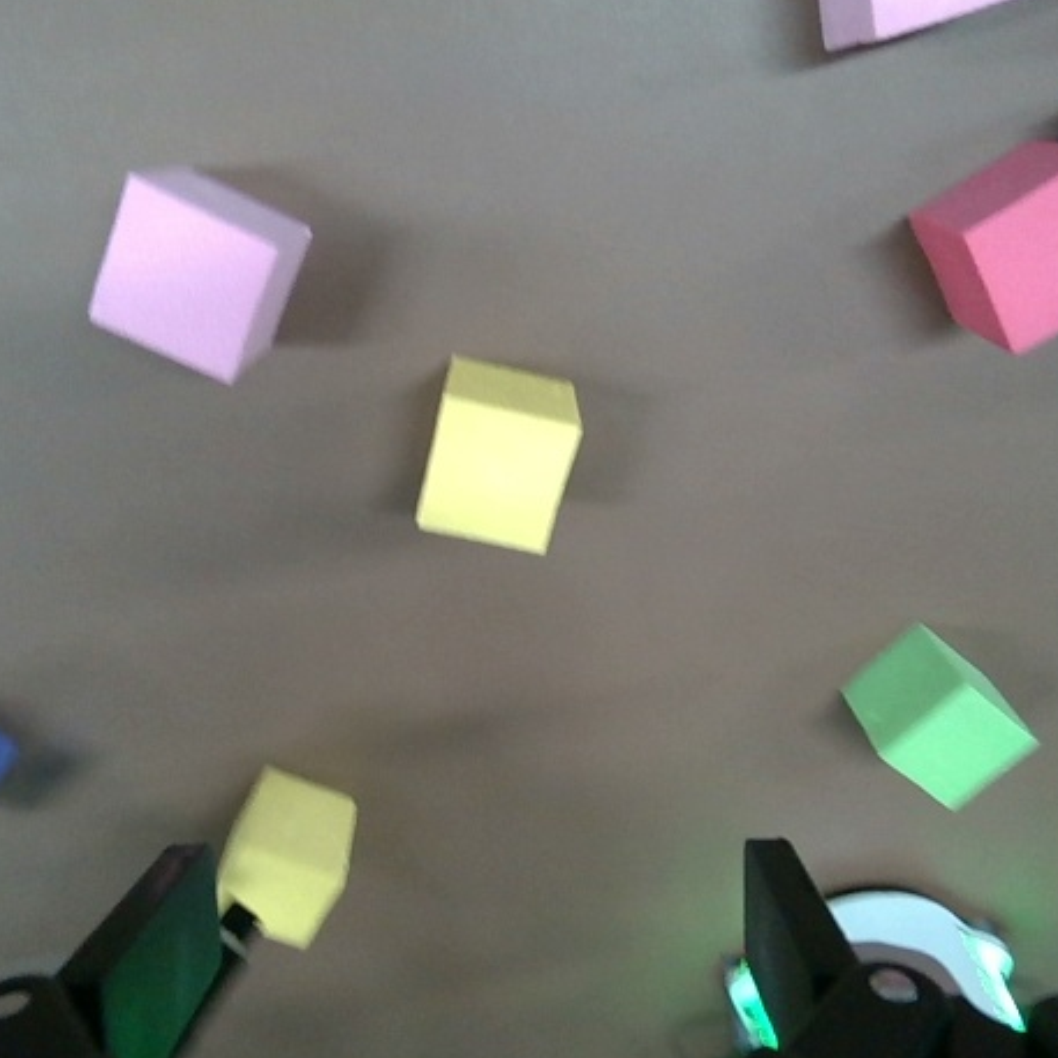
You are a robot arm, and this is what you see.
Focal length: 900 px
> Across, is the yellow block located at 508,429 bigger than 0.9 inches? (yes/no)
yes
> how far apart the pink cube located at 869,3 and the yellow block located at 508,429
8.2 inches
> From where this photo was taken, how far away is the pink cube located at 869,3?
12.7 inches
